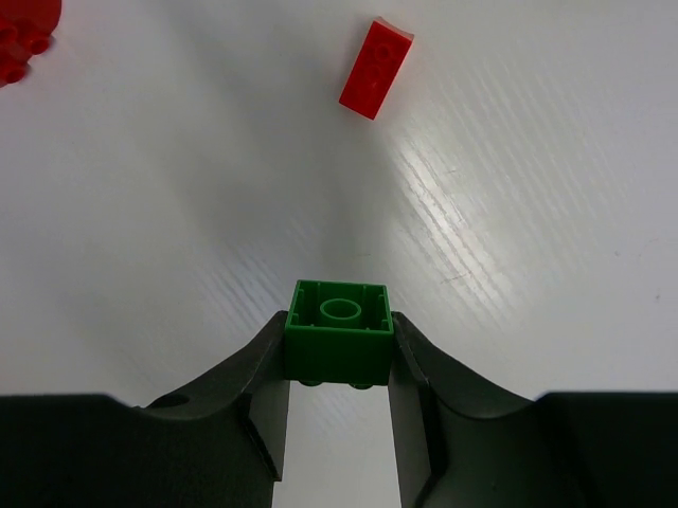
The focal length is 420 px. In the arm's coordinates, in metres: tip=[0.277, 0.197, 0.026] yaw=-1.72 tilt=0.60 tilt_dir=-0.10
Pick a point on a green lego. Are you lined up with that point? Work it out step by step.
Green lego: at (340, 323)
Where the gripper would land if lowered straight down: (338, 319)
Gap right in the image ≈ 0.002 m
Gap up in the image ≈ 0.008 m
Image right, in the arm's axes = (cos(yaw), sin(yaw)) = (cos(-1.72), sin(-1.72)) = (-0.149, -0.989)
Image up, in the arm's axes = (-sin(yaw), cos(yaw)) = (0.989, -0.149)
Move = gap right × image right + gap up × image up = 0.002 × (-0.149, -0.989) + 0.008 × (0.989, -0.149) = (0.008, -0.003) m
New position = tip + move = (0.277, 0.197) + (0.008, -0.003) = (0.285, 0.194) m
Distance to move = √(0.008² + (-0.003)²) = 0.009 m
Lined up (within 0.02 m)? 0.009 < 0.02, so yes
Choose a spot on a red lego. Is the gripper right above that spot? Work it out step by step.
Red lego: at (387, 44)
Where the gripper would land if lowered straight down: (338, 319)
Gap right in the image ≈ 0.017 m
Gap up in the image ≈ 0.095 m
Image right, in the arm's axes = (cos(yaw), sin(yaw)) = (cos(-1.72), sin(-1.72)) = (-0.149, -0.989)
Image up, in the arm's axes = (-sin(yaw), cos(yaw)) = (0.989, -0.149)
Move = gap right × image right + gap up × image up = 0.017 × (-0.149, -0.989) + 0.095 × (0.989, -0.149) = (0.091, -0.031) m
New position = tip + move = (0.277, 0.197) + (0.091, -0.031) = (0.368, 0.166) m
Distance to move = √(0.091² + (-0.031)²) = 0.096 m
Lined up (within 0.02 m)? 0.096 ≥ 0.02, so no
